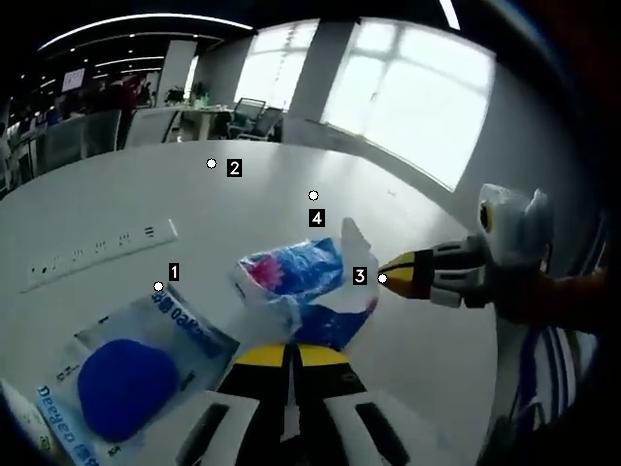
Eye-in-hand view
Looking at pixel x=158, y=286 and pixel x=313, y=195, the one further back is pixel x=313, y=195.
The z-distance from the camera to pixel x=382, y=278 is 8.2 in.
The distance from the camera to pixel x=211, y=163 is 18.2 in.
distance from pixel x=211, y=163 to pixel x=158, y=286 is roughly 14.9 in
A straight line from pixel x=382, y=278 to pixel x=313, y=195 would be 11.3 in long.
